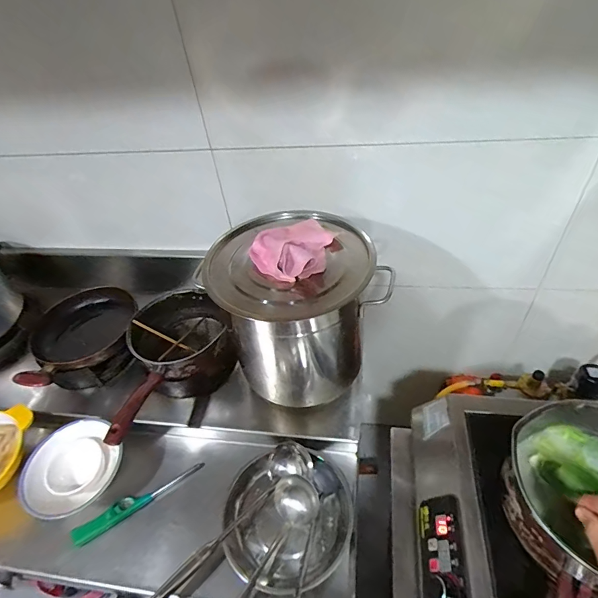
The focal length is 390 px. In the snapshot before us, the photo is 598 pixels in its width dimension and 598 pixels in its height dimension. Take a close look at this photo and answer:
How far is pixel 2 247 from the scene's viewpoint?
119.9 centimetres

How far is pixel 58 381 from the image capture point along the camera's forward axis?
911 millimetres

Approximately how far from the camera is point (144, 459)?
892mm

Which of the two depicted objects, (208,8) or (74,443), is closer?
(208,8)

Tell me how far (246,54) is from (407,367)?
101.0cm

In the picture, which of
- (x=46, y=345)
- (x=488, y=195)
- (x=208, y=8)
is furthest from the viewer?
(x=46, y=345)

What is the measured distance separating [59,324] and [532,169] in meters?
1.222

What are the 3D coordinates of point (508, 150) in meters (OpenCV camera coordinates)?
(0.456, -0.323, 0.845)

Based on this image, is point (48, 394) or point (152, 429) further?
point (48, 394)

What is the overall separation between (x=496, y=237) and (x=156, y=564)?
1037 mm

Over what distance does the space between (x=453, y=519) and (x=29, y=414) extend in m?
0.916

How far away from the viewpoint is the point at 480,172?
2.971ft

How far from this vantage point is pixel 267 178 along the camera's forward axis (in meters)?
0.967

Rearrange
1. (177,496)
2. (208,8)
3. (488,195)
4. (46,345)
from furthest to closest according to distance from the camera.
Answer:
1. (46,345)
2. (488,195)
3. (177,496)
4. (208,8)

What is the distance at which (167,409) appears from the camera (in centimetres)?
90.7

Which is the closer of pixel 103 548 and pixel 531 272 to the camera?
pixel 103 548

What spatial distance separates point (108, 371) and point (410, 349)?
886mm

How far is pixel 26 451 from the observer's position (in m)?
0.849

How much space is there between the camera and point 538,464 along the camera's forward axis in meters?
0.584

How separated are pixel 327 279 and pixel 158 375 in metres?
0.413

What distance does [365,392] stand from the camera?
4.455 feet

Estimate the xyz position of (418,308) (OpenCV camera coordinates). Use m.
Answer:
(0.355, 0.027, 1.153)

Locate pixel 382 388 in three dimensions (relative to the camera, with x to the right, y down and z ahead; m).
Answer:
(0.291, 0.310, 1.350)
